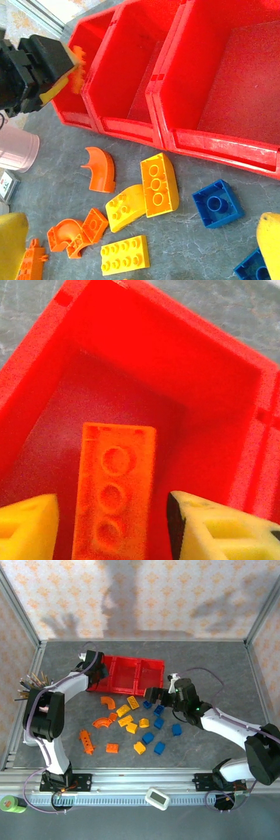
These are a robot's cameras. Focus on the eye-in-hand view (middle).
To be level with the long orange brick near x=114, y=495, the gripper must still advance ten millimetres.
